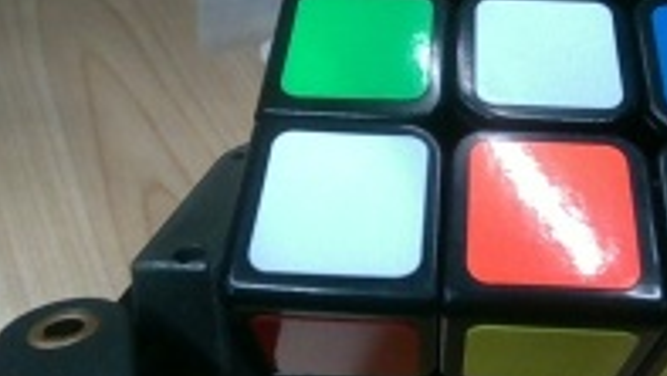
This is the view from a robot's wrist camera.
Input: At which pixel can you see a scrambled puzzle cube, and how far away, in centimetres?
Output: column 536, row 157, 5.9cm
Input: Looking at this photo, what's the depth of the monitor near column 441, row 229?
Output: Not in view.
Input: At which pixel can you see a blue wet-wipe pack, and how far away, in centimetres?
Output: Not in view.
